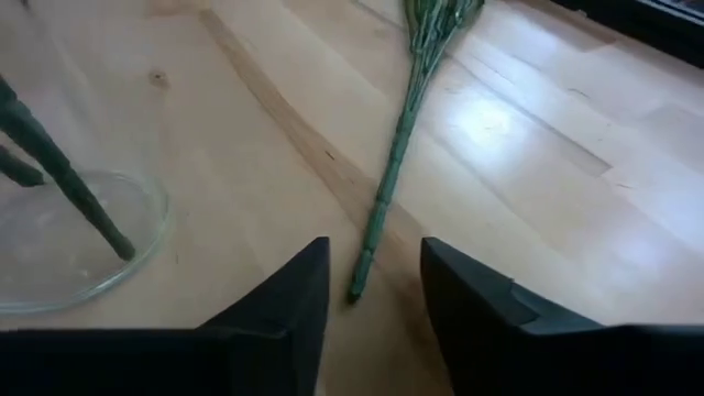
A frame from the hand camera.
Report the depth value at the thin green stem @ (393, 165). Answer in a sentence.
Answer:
The thin green stem @ (393, 165) sits about 14.2 centimetres away.
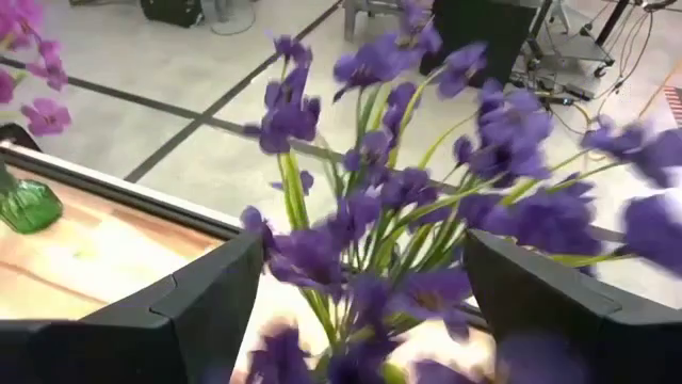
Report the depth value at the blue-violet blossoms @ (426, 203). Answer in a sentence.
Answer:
The blue-violet blossoms @ (426, 203) sits about 18.9 centimetres away.
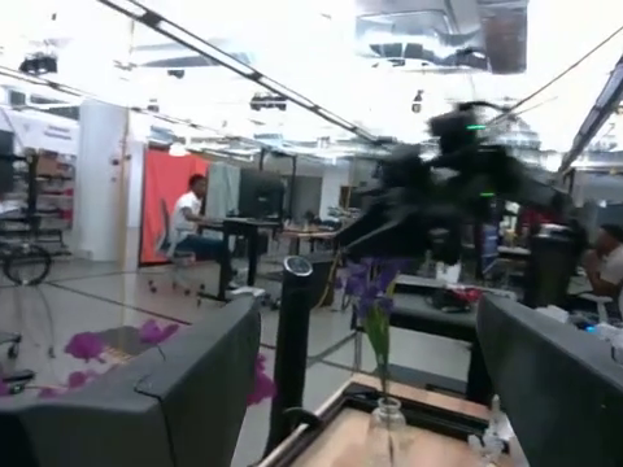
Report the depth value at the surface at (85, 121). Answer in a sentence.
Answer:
The surface at (85, 121) sits about 540.8 centimetres away.
